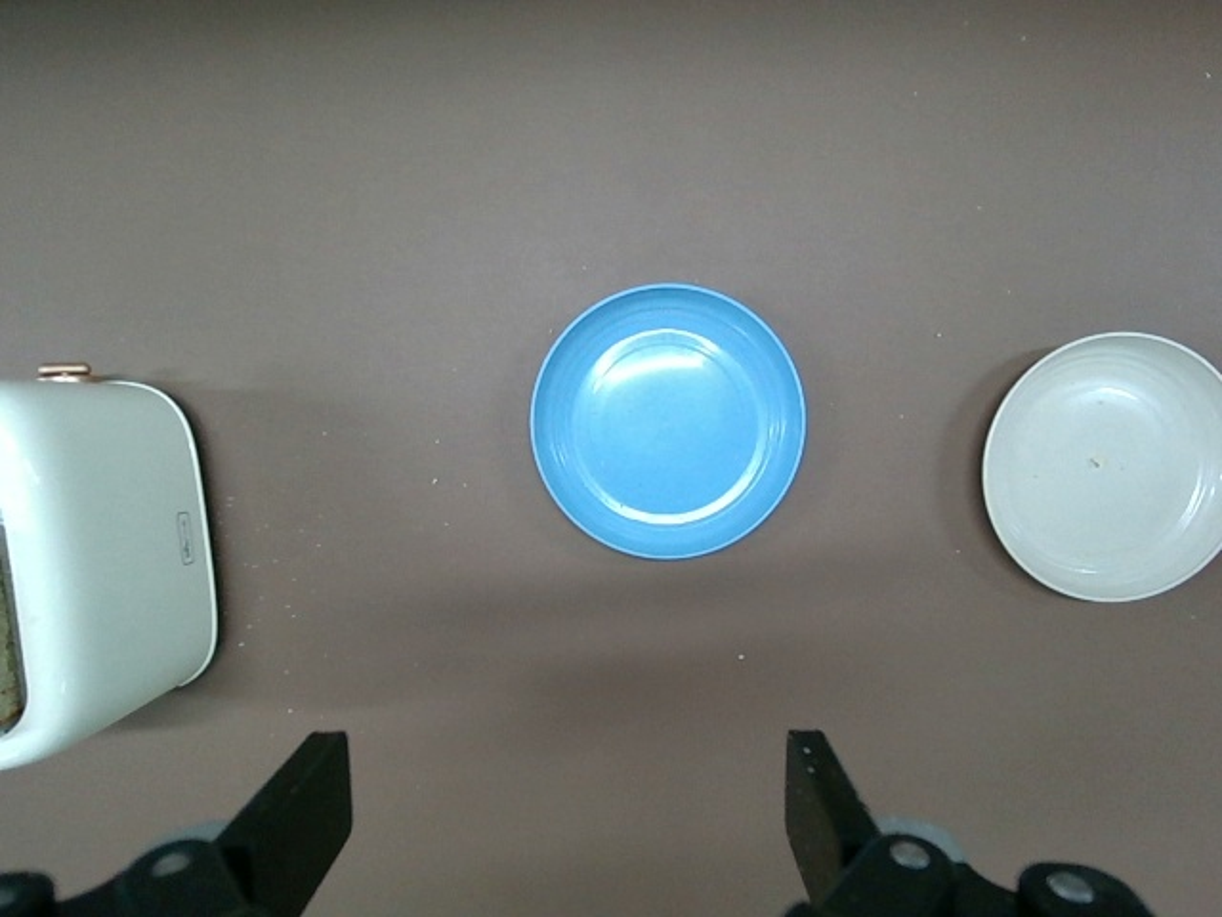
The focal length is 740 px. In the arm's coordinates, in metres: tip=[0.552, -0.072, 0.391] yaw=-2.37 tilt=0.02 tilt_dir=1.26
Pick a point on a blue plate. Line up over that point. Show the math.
Blue plate: at (669, 411)
Going straight down, the gripper lands at: (612, 500)
Gap right in the image ~ 0.044 m
Gap up in the image ~ 0.064 m
Image right, in the arm's axes = (cos(yaw), sin(yaw)) = (cos(-2.37), sin(-2.37)) = (-0.717, -0.697)
Image up, in the arm's axes = (-sin(yaw), cos(yaw)) = (0.697, -0.717)
Move = gap right * image right + gap up * image up = 0.044 * (-0.717, -0.697) + 0.064 * (0.697, -0.717) = (0.013, -0.077) m
New position = tip + move = (0.552, -0.072) + (0.013, -0.077) = (0.565, -0.149) m
Length of the move = sqrt(0.013**2 + (-0.077)**2) = 0.078 m
Lined up already (within 0.02 m)? 0.078 >= 0.02, so no
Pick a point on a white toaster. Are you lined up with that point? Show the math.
White toaster: at (107, 602)
Going straight down, the gripper lands at: (612, 500)
Gap right in the image ~ -0.300 m
Gap up in the image ~ -0.039 m
Image right, in the arm's axes = (cos(yaw), sin(yaw)) = (cos(-2.37), sin(-2.37)) = (-0.717, -0.697)
Image up, in the arm's axes = (-sin(yaw), cos(yaw)) = (0.697, -0.717)
Move = gap right * image right + gap up * image up = -0.300 * (-0.717, -0.697) + (-0.039) * (0.697, -0.717) = (0.188, 0.237) m
New position = tip + move = (0.552, -0.072) + (0.188, 0.237) = (0.740, 0.165) m
Length of the move = sqrt(0.188**2 + 0.237**2) = 0.303 m
Lined up (within 0.02 m)? 0.303 >= 0.02, so no
